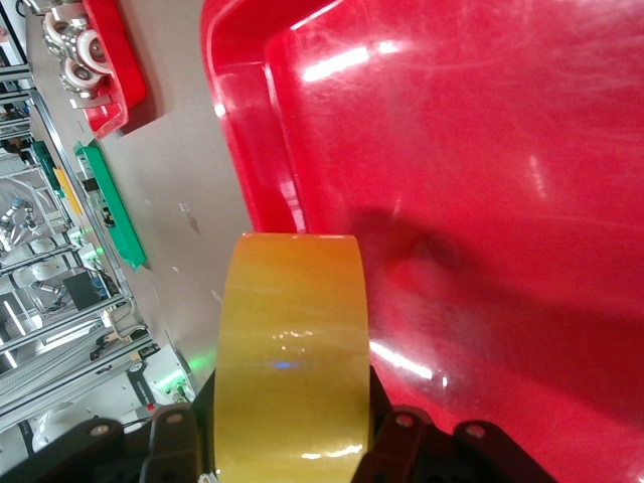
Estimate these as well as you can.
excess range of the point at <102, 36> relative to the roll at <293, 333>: 10.2 inches
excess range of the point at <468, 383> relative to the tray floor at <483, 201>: 1.9 inches
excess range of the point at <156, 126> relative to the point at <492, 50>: 13.0 inches
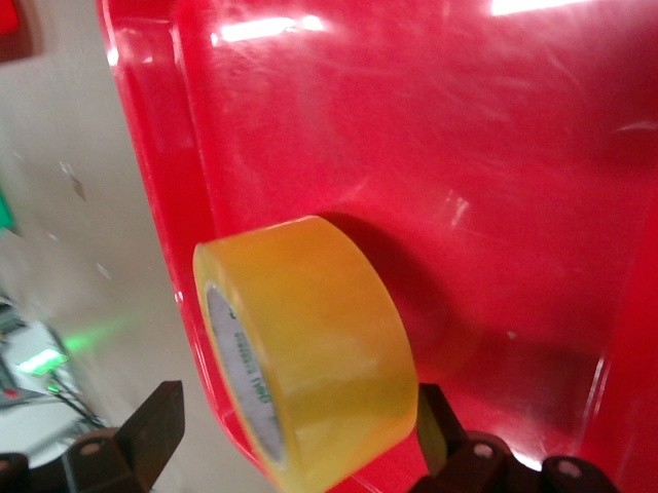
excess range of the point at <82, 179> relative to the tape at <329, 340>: 11.2 inches
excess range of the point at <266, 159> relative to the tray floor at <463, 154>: 2.7 inches
